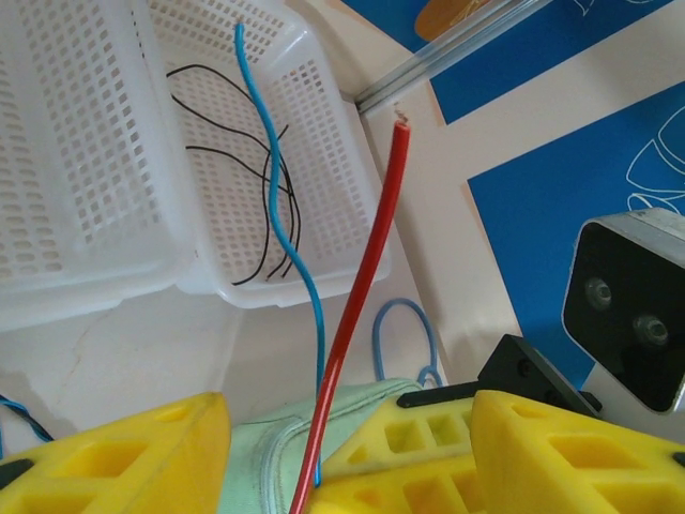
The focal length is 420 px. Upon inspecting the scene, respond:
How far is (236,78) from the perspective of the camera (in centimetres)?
53.7

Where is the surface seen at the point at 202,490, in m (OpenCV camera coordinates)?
(-0.027, 0.045, 0.080)

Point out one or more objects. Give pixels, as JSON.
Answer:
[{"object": "light-blue cord", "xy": [401, 301]}]

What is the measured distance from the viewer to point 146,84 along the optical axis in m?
0.308

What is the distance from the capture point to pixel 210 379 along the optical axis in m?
0.385

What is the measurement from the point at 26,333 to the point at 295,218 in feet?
1.031

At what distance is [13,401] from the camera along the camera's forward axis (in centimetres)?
27.0

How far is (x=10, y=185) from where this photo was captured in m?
0.304

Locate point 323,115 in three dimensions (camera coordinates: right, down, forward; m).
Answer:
(-0.025, -0.178, 0.532)

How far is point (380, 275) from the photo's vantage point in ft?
1.554

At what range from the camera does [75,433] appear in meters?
0.293

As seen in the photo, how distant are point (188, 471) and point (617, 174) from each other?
73.6cm

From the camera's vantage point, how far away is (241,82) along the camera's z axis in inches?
21.43

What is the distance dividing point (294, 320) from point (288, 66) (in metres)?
0.328

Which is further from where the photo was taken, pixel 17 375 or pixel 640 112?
pixel 640 112

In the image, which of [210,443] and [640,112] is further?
[640,112]

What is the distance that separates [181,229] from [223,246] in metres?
0.148

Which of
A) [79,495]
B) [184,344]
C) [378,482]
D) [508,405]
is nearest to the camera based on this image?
[79,495]
